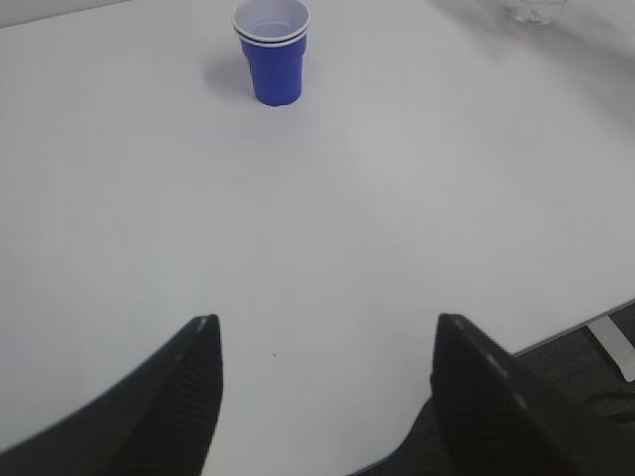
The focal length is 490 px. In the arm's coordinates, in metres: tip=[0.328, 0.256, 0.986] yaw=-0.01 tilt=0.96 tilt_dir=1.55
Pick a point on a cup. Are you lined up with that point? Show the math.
Cup: at (270, 27)
Where the gripper would land if lowered vertically: (312, 475)
Offset right in the picture ≈ -0.048 m
Offset up in the picture ≈ 0.384 m
Picture right, in the arm's axes = (cos(yaw), sin(yaw)) = (cos(-0.01), sin(-0.01)) = (1.000, -0.010)
Picture up, in the arm's axes = (-sin(yaw), cos(yaw)) = (0.010, 1.000)
Move = offset right × picture right + offset up × picture up = -0.048 × (1.000, -0.010) + 0.384 × (0.010, 1.000) = (-0.044, 0.384) m
Target = tip + move = (0.328, 0.256) + (-0.044, 0.384) = (0.284, 0.640) m
Length of the move = √((-0.044)² + 0.384²) = 0.387 m
Lined up (within 0.02 m)? 0.387 ≥ 0.02, so no
